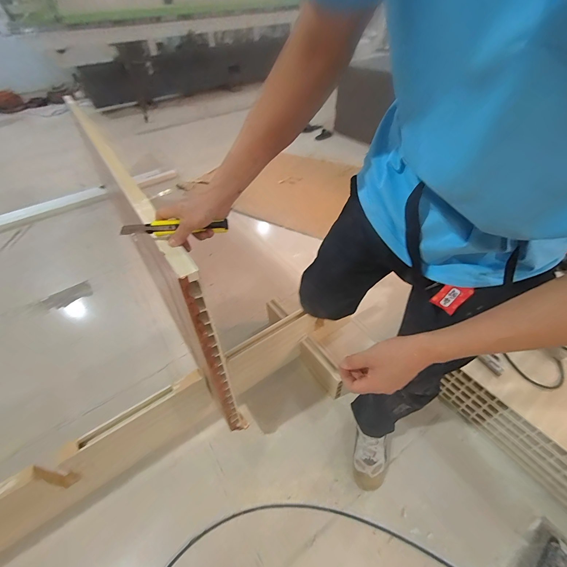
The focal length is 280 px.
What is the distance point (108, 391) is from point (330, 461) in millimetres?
964

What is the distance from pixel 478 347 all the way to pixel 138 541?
1.101m

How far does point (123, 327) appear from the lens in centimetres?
146.6

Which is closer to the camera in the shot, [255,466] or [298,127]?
[298,127]

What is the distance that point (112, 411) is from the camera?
1.138 metres

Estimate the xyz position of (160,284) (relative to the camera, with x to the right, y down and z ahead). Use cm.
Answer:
(-59.4, 0.4, 136.2)

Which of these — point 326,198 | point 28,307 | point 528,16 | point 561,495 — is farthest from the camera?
point 326,198

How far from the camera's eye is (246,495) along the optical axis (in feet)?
3.055

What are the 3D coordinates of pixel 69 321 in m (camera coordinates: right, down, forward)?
(-1.134, 0.199, 1.495)

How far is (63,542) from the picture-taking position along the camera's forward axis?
85.1 cm

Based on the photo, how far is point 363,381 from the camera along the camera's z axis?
0.441 metres

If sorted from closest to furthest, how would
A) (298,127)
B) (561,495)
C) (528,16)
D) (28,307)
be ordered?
(528,16)
(298,127)
(561,495)
(28,307)

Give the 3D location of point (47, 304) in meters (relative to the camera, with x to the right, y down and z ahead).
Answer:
(-1.335, 0.120, 1.597)

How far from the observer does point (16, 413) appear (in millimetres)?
1169

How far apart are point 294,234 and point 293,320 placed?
1001mm

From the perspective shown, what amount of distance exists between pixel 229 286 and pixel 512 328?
55.62 inches

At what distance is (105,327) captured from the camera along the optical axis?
144.9 centimetres

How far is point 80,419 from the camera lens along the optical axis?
1124mm

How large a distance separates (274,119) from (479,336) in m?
0.412

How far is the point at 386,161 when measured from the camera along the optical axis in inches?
19.03

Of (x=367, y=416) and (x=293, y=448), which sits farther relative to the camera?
(x=293, y=448)

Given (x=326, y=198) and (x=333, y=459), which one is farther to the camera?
(x=326, y=198)

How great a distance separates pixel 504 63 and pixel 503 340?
11.14 inches
